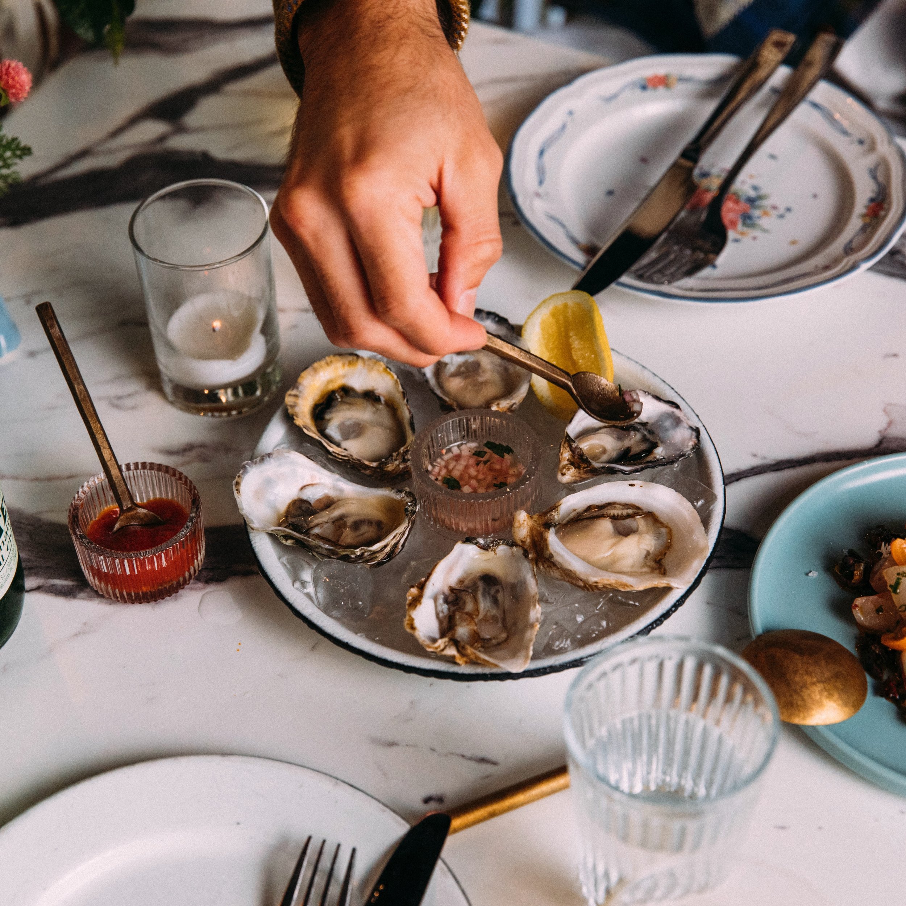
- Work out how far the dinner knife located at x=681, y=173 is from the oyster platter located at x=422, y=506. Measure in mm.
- About 296 millimetres apart.
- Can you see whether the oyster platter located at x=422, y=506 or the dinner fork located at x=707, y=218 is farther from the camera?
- I'd go with the dinner fork.
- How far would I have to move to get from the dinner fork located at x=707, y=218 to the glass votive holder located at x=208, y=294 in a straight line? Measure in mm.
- About 311 millimetres, straight-line.
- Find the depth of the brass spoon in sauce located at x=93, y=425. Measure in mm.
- Around 655 millimetres.
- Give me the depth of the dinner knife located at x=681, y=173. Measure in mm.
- Roughly 847 millimetres.
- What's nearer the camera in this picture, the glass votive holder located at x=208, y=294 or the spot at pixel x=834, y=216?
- The glass votive holder located at x=208, y=294.
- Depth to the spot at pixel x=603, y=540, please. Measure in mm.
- Around 670 millimetres.
